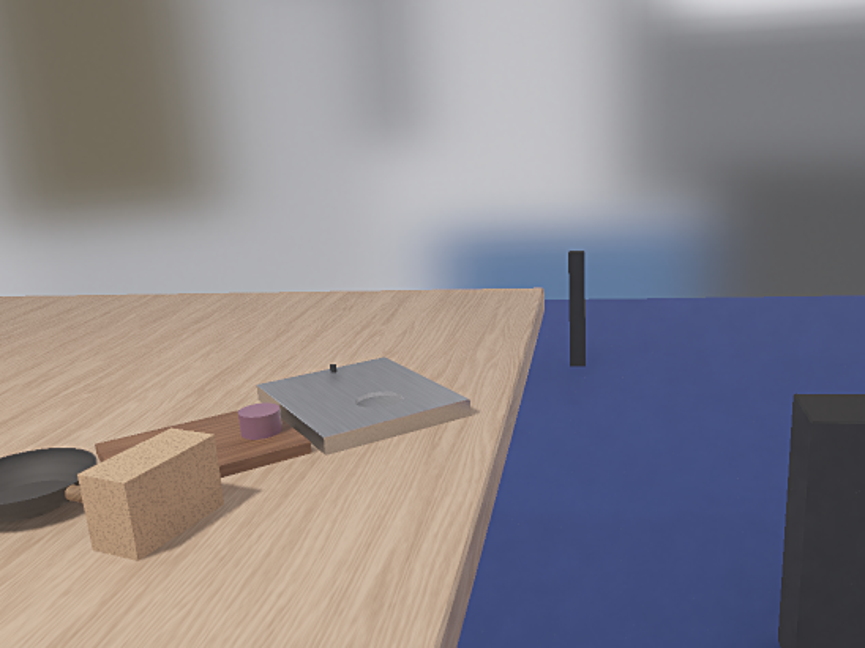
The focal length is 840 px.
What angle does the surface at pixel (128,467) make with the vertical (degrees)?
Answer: 90 deg
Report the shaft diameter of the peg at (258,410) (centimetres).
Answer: 2.8cm
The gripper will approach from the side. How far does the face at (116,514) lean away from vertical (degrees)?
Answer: 0 deg
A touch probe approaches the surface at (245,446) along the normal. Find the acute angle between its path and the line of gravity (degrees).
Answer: 1 deg
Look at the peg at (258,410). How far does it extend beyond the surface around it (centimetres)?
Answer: 1.6cm
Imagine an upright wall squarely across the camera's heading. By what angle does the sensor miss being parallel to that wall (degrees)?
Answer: 15 deg
